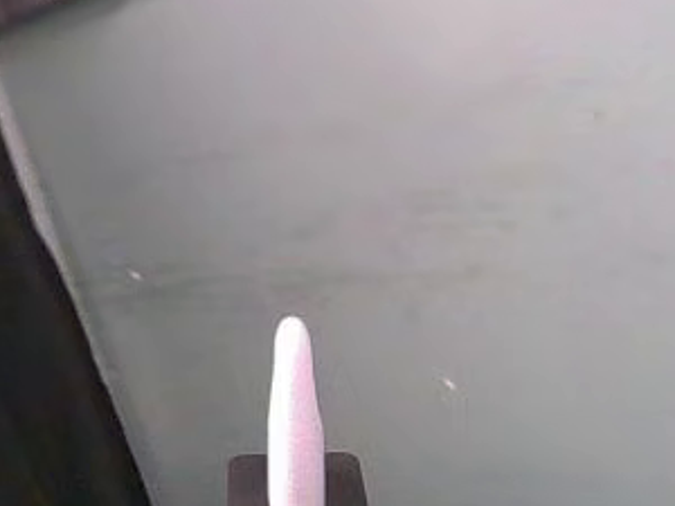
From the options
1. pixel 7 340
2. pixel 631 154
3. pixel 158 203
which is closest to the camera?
pixel 631 154

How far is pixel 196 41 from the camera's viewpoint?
0.798m

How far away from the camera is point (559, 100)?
2.221 ft

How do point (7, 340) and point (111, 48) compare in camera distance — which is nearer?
point (111, 48)

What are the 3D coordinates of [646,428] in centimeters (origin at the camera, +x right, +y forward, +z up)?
(24.0, 74.7, -13.5)

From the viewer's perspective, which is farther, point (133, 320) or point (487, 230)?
point (133, 320)

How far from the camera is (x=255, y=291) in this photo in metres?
0.873

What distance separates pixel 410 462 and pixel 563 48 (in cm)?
41.1

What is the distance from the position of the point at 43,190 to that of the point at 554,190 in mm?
554

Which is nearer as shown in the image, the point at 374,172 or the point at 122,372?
the point at 374,172

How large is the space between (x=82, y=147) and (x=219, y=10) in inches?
9.38

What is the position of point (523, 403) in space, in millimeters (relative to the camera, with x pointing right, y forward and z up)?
(153, 788, -124)

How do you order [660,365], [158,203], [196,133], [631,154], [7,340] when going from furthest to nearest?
[7,340], [158,203], [196,133], [660,365], [631,154]

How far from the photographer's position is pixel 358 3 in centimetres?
71.6

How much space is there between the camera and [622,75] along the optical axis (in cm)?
65.2

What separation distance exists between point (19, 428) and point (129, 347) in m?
0.150

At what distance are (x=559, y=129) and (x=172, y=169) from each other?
0.377m

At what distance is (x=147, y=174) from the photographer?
0.883m

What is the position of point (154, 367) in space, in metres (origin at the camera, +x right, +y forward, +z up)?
(-0.203, 0.978, -0.125)

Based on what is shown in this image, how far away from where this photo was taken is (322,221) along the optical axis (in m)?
0.809

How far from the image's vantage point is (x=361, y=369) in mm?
850

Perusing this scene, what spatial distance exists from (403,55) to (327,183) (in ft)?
0.456

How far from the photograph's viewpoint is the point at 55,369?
960mm
